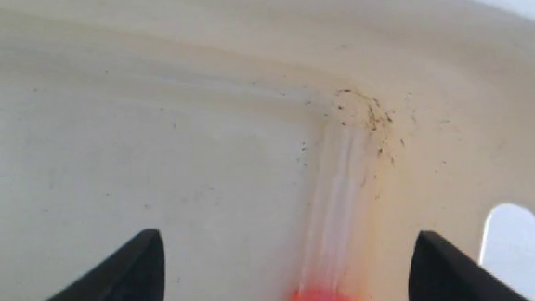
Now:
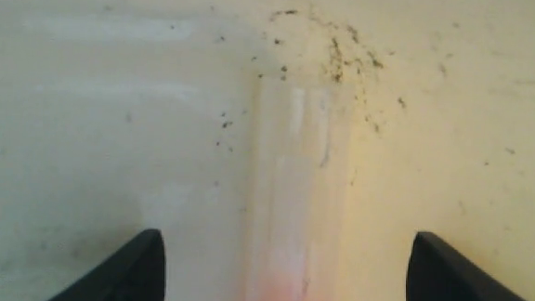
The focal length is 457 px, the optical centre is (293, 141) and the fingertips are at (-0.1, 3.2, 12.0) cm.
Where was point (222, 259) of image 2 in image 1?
[292, 231]
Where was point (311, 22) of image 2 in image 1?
[358, 96]
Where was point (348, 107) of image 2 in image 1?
[378, 147]
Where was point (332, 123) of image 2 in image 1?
[367, 157]
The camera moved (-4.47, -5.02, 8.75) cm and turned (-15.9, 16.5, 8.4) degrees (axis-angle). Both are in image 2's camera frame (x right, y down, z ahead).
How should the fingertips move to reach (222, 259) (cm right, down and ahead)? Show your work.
Same point in image 1: (292, 231)
Lens distortion: small
Without the rotation = (292, 231) rotated by (15.9, -16.5, -8.4) degrees = (162, 113)
Parallax in y = 113 - 259 = -146 px
Pixels from centre = 113 - 141 = -28 px
Depth = (focal length * move down - pixels from centre * move ahead) / parallax = (457 * (-5.02) - (-28) * 8.75) / (-146) = (-2294.14 - (-245)) / (-146) = -2049.14 / (-146) = 14.0 cm
Right of the camera = (x - centre x) * depth / focal length = (222 - 293) * 14.0 / 457 = -2.2 cm
Down from the camera = (y - centre y) * depth / focal length = (259 - 141) * 14.0 / 457 = 3.6 cm
From the fingertips = (right, down, depth) - fingertips = (-2.2, 3.6, 14.0) - (-0.1, 3.2, 12.0) = (-2.1, 0.4, 2.0) cm
Is that point where the fingertips would close? no
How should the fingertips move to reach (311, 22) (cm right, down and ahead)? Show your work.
Same point in image 1: (358, 96)
Lens distortion: small
Without the rotation = (358, 96) rotated by (15.9, -16.5, -8.4) degrees = (207, -40)
Parallax in x = 207 - 311 = -104 px
Pixels from centre = 207 - 293 = -86 px
Depth = (focal length * move right - pixels from centre * move ahead) / parallax = (457 * (-4.47) - (-86) * 8.75) / (-104) = (-2042.79 - (-752.5)) / (-104) = -1290.29 / (-104) = 12.4 cm
Right of the camera = (x - centre x) * depth / focal length = (311 - 293) * 12.4 / 457 = 0.5 cm
Down from the camera = (y - centre y) * depth / focal length = (22 - 141) * 12.4 / 457 = -3.2 cm
From the fingertips = (right, down, depth) - fingertips = (0.5, -3.2, 12.4) - (-0.1, 3.2, 12.0) = (0.6, -6.4, 0.4) cm
Is that point where the fingertips would close? no
